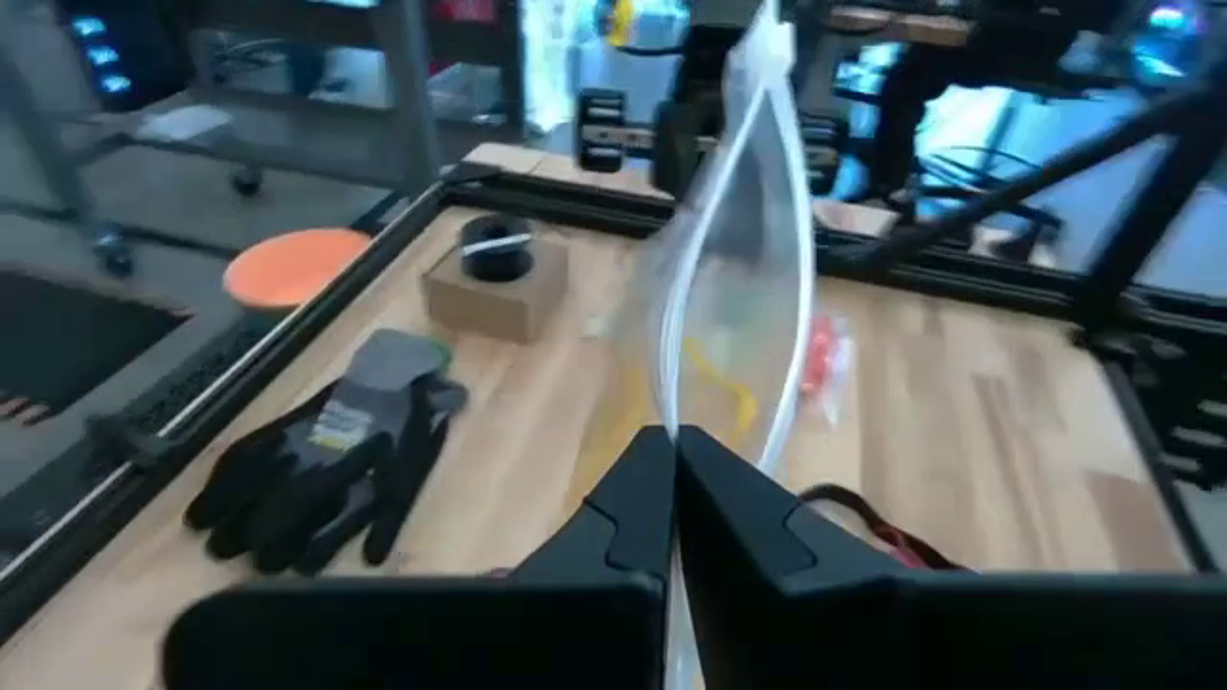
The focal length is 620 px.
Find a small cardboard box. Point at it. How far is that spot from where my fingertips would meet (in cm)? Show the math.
Where the fingertips would meet: at (675, 458), depth ~ 11.0 cm
Small cardboard box: at (501, 309), depth ~ 56.6 cm
Forward = object depth - fingertip depth = 56.6 - 11.0 = 45.6 cm
Right of the fingertips ~ -11.6 cm
Down from the fingertips ~ -5.6 cm
Straight-line distance = sqrt(forward**2 + right**2 + down**2) = sqrt(45.6**2 + (-11.6)**2 + (-5.6)**2) = 47.4 cm
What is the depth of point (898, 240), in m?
0.66
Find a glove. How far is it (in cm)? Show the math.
Location: (321, 476)
Edges: (244, 553), (458, 385)
Size in the image = sqrt((458 - 244)**2 + (553 - 385)**2) = 272 px
Physical size ~ 19.3 cm
Depth = focal length * physical size / size in the image = 620 * 19.3 / 272 = 44.0 cm
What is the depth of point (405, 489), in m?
0.44
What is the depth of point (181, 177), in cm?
246.5
